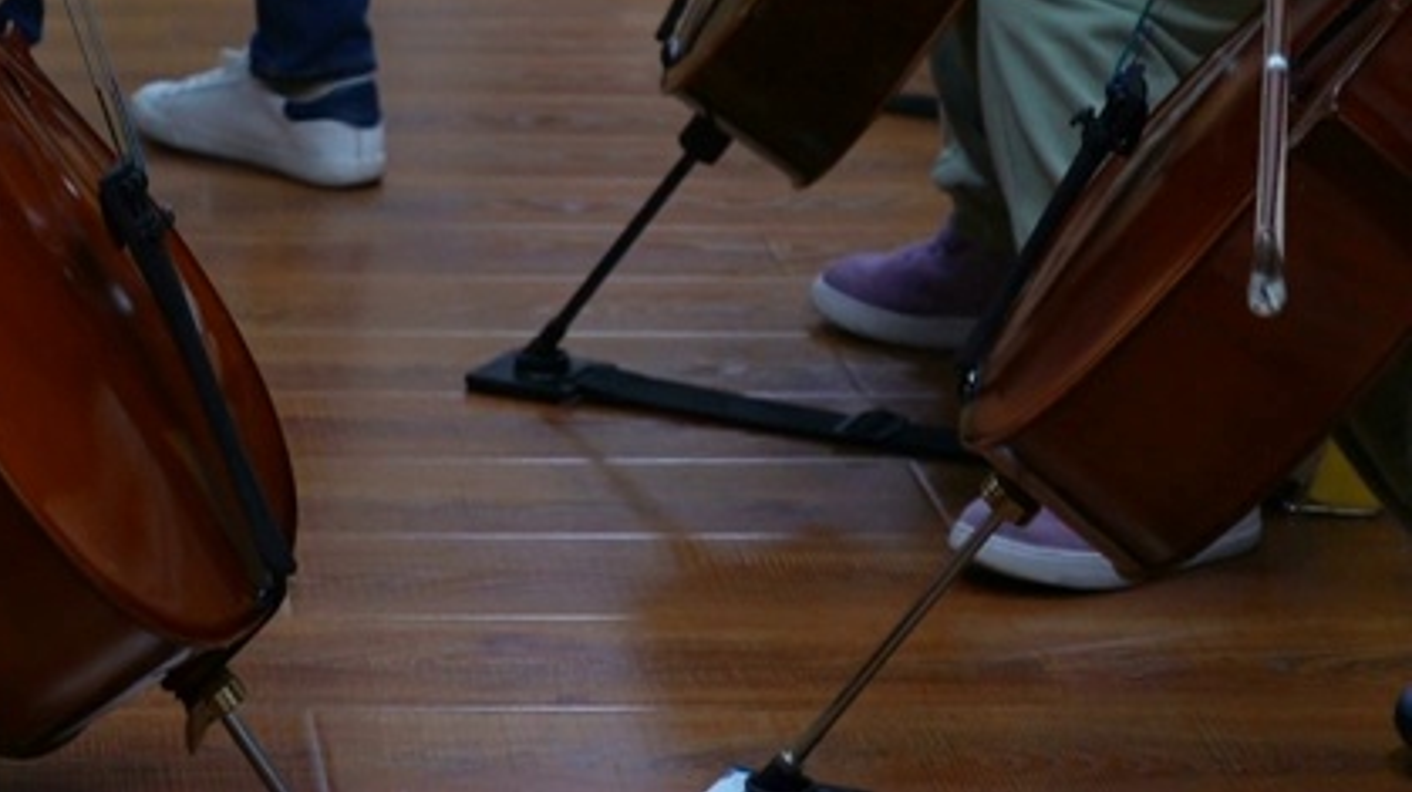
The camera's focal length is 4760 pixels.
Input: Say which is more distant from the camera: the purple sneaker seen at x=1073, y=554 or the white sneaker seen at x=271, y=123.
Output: the white sneaker
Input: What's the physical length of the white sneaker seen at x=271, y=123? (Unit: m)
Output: around 0.265 m
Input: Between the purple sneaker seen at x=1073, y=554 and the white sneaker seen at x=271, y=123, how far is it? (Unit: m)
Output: around 1.192 m
